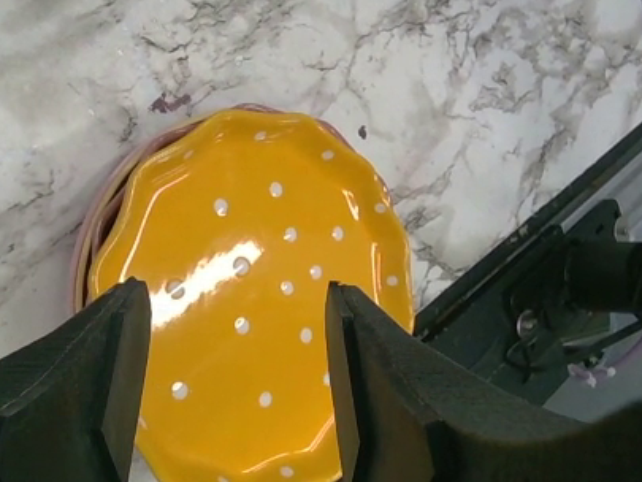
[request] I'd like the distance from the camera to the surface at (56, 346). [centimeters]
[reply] The camera is 9.7 centimeters from the surface at (56, 346).
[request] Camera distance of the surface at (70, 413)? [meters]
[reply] 0.086 meters, roughly.
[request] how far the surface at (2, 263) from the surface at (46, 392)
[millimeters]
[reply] About 236 millimeters, straight-line.
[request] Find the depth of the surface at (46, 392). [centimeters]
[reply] Close to 7.9 centimeters.
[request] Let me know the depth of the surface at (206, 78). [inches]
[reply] About 13.9 inches from the camera.
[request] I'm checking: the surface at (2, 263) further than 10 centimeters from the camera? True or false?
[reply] true
